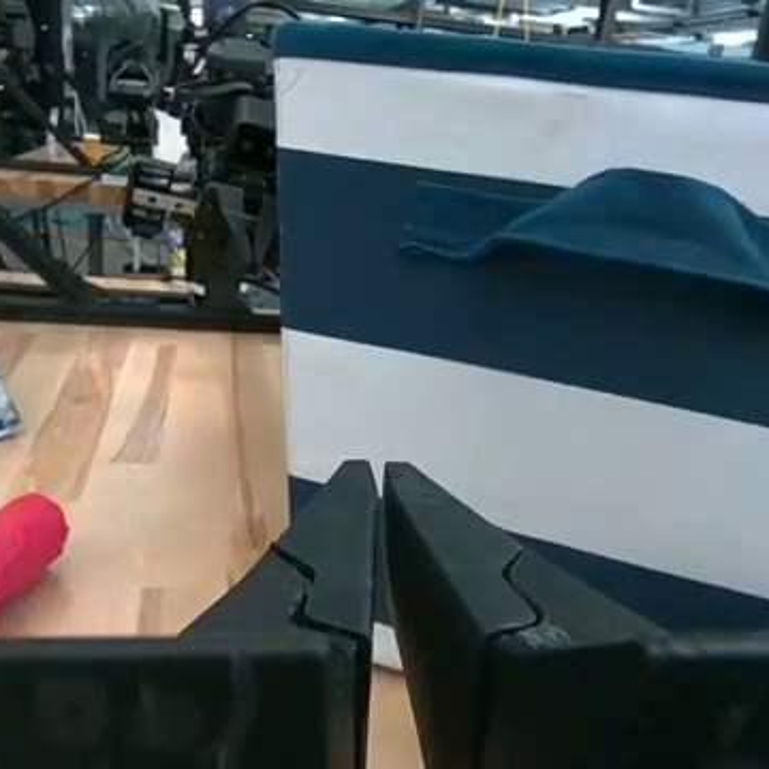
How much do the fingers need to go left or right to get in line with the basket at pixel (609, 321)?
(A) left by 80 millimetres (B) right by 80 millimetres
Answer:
(B) right by 80 millimetres
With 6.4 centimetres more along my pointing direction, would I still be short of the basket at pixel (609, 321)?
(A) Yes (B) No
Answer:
(A) Yes
